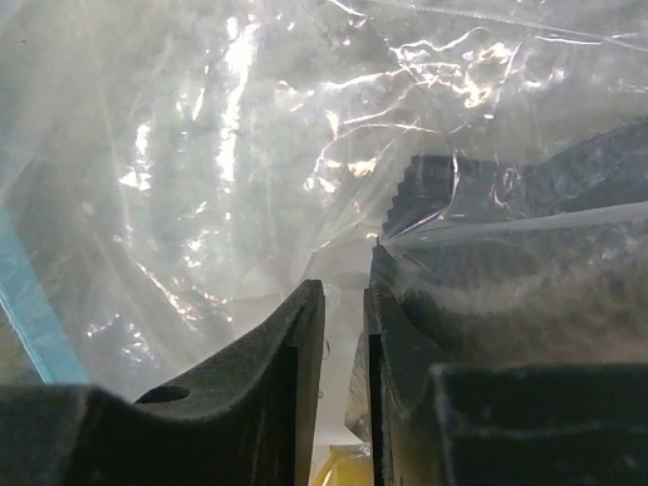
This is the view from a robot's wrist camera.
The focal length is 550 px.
[INFO] further back: the surface at (391, 334) or the surface at (101, 182): the surface at (101, 182)
[INFO] the surface at (96, 65) → the surface at (541, 294) length: 0.165 metres
[INFO] the surface at (541, 294) distance from lens: 0.120 metres
[INFO] nearer of the surface at (597, 124) and the surface at (170, 197): the surface at (597, 124)
[INFO] the surface at (96, 65) depth estimate: 0.194 metres
[INFO] the surface at (136, 106) range from camera: 0.190 metres
[INFO] the surface at (170, 197) → the surface at (101, 182) length: 0.033 metres
